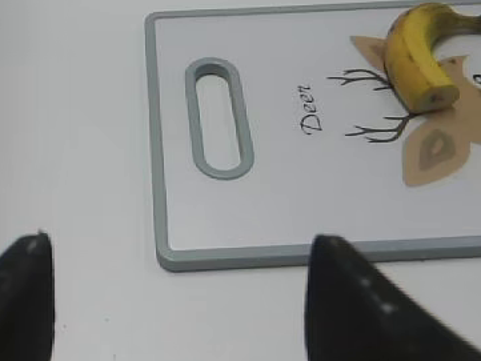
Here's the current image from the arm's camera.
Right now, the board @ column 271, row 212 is 0.293 m from the gripper tips.
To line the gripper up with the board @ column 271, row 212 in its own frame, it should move 0.061 m to the right and 0.129 m down.
